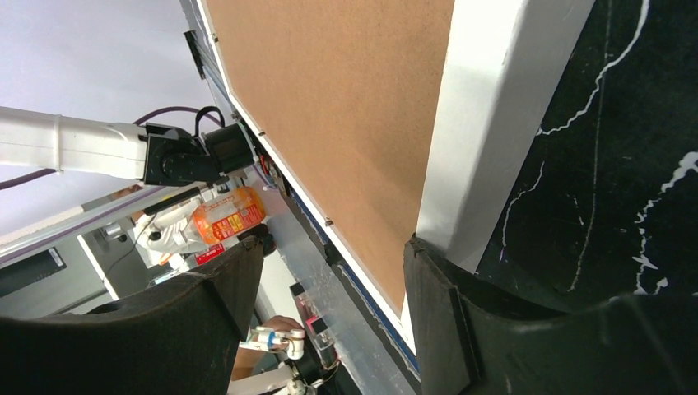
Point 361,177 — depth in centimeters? 18.7cm
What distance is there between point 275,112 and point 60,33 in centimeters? 52.1cm
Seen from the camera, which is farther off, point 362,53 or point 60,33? point 60,33
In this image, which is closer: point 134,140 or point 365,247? point 365,247
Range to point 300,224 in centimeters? 49.6cm
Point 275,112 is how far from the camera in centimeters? 27.7cm
